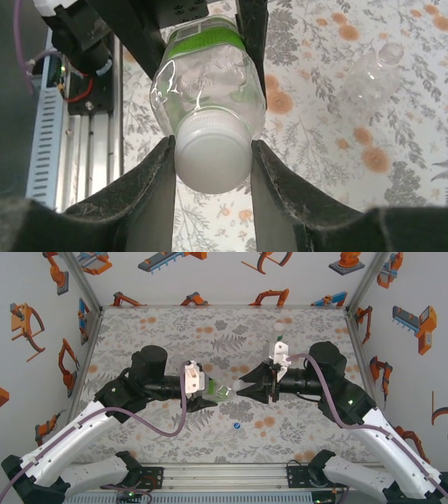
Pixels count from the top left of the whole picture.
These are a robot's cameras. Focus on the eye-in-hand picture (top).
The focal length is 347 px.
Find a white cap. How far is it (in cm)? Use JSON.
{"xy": [212, 149], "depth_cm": 13.4}
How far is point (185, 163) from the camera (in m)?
0.136
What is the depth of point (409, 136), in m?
0.552
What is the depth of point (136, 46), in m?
0.204
